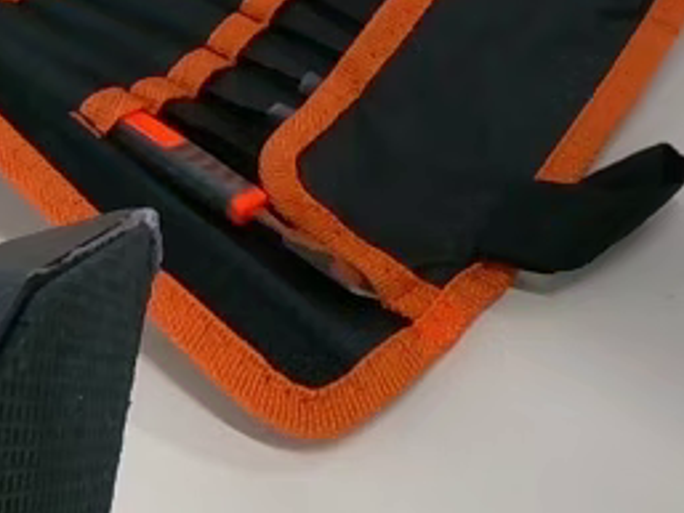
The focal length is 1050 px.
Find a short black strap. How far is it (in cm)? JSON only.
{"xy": [549, 227], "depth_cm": 22.8}
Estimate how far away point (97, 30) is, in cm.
26.3
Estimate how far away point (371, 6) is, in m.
0.27
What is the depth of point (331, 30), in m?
0.26
